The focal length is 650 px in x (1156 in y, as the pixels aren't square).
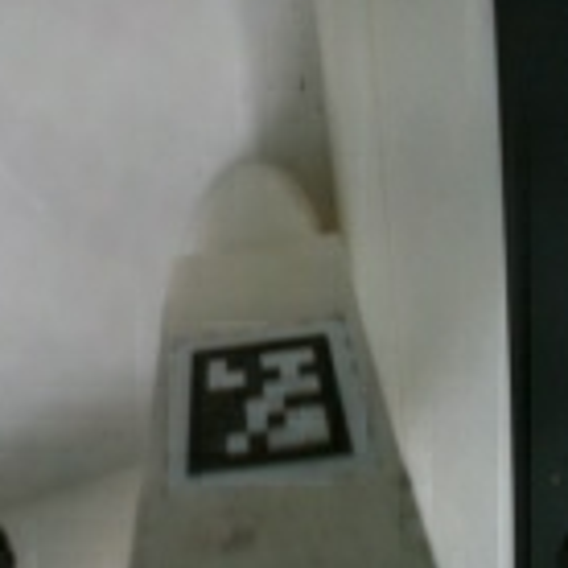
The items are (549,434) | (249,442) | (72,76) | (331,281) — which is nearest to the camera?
(249,442)

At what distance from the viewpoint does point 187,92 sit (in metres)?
0.13

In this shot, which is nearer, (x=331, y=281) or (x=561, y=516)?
(x=331, y=281)

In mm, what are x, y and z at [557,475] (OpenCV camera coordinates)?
(66, 26, 165)

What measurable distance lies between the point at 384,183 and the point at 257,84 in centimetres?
3.3

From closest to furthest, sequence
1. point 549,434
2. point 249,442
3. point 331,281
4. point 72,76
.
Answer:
point 249,442
point 331,281
point 72,76
point 549,434

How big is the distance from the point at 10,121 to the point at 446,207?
0.288 ft

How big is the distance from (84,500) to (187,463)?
7.6 cm

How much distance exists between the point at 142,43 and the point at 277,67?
0.03 meters

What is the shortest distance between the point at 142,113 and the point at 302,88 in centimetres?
3.4

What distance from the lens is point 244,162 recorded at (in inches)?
5.45

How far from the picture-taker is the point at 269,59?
0.14m

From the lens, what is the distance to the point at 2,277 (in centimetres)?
13.9

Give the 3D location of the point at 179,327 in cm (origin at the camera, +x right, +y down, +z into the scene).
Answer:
(-1.6, 0.4, 9.8)

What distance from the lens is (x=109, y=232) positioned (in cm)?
13.9

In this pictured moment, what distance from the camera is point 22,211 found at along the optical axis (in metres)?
0.14

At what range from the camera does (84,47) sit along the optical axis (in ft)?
0.43

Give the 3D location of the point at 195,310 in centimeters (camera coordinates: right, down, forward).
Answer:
(-1.4, 0.2, 10.0)

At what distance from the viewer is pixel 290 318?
0.329ft

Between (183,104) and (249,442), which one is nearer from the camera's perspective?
(249,442)

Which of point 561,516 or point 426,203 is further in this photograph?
point 561,516

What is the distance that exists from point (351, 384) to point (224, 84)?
0.07m

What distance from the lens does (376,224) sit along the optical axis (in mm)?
118
